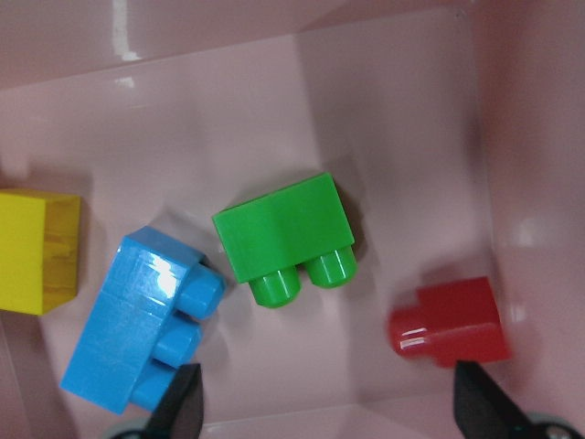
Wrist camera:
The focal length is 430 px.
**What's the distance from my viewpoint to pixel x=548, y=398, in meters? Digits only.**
0.212

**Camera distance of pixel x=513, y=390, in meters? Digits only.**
0.250

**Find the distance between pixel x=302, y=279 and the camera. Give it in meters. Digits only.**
0.252

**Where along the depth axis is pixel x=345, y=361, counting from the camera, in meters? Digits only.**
0.258

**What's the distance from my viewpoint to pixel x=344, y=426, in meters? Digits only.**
0.246

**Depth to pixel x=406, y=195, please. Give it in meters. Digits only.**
0.243

